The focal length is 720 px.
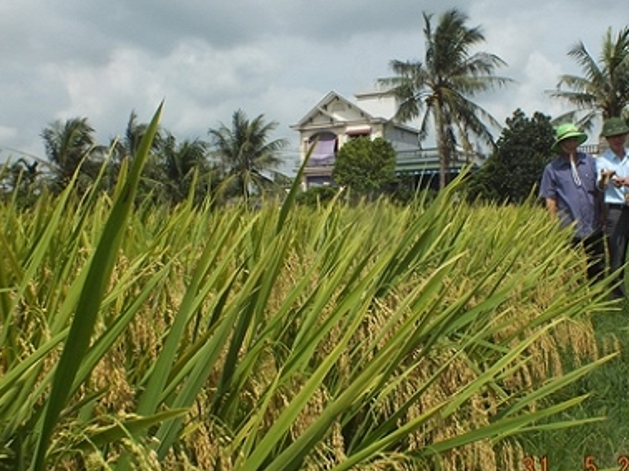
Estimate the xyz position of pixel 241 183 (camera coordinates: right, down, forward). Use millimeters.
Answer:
(-299, -216, 2995)

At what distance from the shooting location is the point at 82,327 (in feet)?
2.63

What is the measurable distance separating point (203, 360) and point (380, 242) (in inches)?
60.4

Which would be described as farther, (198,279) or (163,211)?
(163,211)

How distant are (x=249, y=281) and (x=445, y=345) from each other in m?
0.71

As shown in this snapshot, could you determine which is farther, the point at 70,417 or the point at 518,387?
the point at 518,387

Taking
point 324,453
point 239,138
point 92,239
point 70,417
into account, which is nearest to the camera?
point 70,417

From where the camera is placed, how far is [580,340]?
9.74ft

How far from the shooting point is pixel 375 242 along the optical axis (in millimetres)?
2429

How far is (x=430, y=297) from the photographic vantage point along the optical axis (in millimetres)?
1663

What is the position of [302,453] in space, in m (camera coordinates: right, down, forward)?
(-0.01, 0.29, 0.97)

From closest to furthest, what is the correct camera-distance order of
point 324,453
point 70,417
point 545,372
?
point 70,417, point 324,453, point 545,372

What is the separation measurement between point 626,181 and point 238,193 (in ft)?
11.9

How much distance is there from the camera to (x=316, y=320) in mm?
1564

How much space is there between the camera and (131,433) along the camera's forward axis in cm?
95

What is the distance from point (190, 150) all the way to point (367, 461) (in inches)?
143

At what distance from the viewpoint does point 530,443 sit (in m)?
2.37

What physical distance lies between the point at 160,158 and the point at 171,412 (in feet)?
8.33

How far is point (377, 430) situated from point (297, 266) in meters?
0.66

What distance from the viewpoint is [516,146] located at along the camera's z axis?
34.6 m

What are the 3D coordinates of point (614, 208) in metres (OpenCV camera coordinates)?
(2.50, -0.23, 5.89)

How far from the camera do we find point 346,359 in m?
1.69
